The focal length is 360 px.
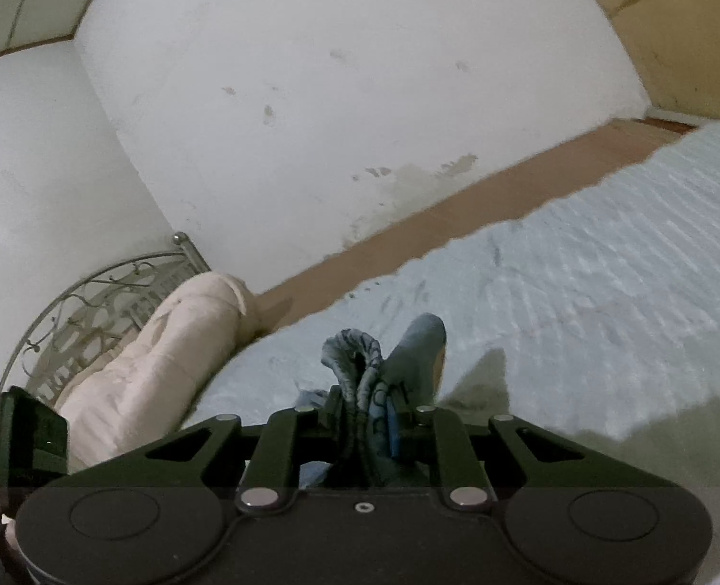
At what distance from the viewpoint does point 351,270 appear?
3.838 feet

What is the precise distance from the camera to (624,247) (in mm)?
279

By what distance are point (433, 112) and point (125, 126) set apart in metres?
1.839

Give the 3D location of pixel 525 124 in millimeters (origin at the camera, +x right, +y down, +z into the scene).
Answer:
(584, -604, 1070)

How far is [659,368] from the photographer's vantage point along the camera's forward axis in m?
0.163

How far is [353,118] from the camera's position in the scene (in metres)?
1.298

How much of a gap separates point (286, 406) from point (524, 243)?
0.376 m

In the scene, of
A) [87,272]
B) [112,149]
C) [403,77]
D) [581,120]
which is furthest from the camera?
[112,149]

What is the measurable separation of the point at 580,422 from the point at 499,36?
1281 millimetres

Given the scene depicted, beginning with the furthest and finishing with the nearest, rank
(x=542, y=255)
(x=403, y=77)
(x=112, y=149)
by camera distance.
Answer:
(x=112, y=149), (x=403, y=77), (x=542, y=255)

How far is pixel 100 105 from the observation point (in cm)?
163.1

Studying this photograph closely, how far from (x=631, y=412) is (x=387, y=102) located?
1.327m

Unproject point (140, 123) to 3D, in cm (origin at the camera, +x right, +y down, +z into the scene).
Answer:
(-129.3, -101.3, 164.6)

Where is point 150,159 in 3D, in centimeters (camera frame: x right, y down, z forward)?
(-125.3, -80.6, 176.1)

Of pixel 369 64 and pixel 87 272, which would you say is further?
pixel 87 272

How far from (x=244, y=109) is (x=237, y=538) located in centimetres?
172.2

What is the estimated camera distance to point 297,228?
167.0 centimetres

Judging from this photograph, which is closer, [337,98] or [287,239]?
[337,98]

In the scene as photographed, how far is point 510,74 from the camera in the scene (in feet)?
3.266

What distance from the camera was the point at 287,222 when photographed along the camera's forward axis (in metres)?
1.669

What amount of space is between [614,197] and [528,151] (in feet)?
2.943

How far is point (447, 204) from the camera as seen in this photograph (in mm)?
1188

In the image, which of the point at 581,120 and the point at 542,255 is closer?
the point at 542,255
